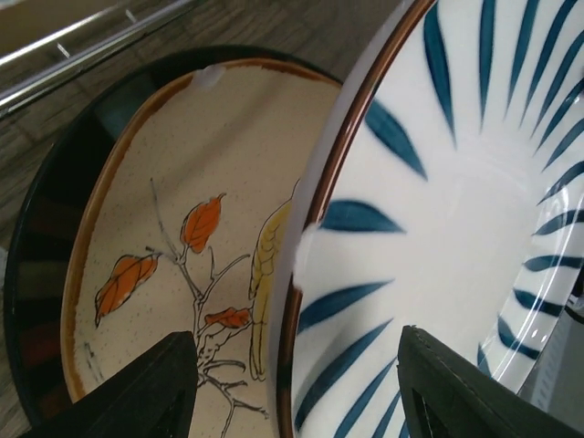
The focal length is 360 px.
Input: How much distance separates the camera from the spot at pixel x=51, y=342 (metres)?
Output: 0.115 m
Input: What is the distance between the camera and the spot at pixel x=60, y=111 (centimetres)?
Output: 14.6 cm
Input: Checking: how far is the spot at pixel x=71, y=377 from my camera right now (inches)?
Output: 4.4 in
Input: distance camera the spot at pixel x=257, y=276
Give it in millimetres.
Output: 167 mm
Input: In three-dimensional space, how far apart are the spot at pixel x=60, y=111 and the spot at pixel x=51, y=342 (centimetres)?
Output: 9.2 cm
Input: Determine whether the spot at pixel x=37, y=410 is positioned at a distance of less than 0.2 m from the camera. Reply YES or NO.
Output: YES
